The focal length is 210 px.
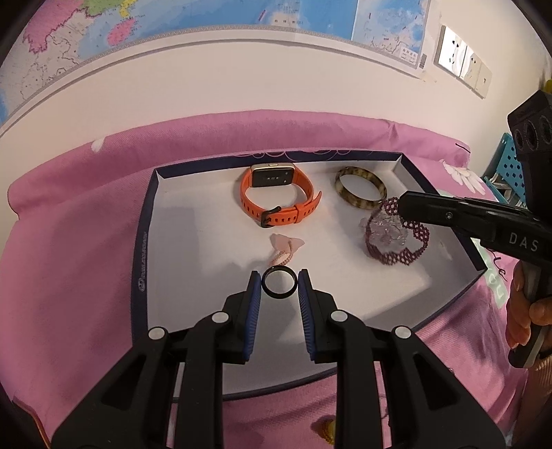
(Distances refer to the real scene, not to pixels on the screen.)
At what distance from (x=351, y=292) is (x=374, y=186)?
13.8 cm

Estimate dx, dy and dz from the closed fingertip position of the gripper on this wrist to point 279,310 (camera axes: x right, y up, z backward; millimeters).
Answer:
(1, -24, -3)

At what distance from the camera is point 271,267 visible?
14.3cm

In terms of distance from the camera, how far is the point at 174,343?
66 millimetres

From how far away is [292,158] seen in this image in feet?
0.676

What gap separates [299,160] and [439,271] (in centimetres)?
18.5

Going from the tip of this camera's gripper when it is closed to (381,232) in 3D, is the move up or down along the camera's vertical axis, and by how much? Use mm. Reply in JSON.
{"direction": "up", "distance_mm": 26}

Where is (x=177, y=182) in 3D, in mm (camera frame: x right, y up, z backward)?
(-97, 38, -185)

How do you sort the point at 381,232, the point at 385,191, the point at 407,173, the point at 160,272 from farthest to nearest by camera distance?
the point at 407,173
the point at 385,191
the point at 381,232
the point at 160,272

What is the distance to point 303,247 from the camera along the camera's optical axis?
0.550 feet

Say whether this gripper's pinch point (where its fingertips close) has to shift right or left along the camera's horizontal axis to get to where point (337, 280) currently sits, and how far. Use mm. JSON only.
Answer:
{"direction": "right", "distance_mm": 45}

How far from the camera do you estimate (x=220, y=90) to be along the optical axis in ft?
0.687

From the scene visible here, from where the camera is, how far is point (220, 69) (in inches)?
7.44

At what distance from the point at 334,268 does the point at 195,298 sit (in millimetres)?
105

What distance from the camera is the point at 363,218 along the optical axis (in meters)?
0.186

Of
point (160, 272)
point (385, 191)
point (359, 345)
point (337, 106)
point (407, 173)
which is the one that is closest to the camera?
point (359, 345)

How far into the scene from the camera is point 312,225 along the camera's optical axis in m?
0.182

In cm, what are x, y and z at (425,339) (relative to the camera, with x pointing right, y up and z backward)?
(12.0, -9.5, -12.2)

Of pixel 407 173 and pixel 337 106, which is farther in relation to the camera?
pixel 337 106

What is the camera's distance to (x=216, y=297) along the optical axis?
0.439 feet

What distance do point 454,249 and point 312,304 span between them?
20.3 centimetres

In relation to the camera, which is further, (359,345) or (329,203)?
(329,203)

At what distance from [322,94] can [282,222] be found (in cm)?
19.4

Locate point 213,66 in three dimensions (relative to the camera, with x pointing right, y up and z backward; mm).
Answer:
(-73, 176, -184)

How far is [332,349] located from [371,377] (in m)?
0.021

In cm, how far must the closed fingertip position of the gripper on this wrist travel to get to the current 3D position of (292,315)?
2.9

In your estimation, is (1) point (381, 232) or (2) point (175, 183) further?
(2) point (175, 183)
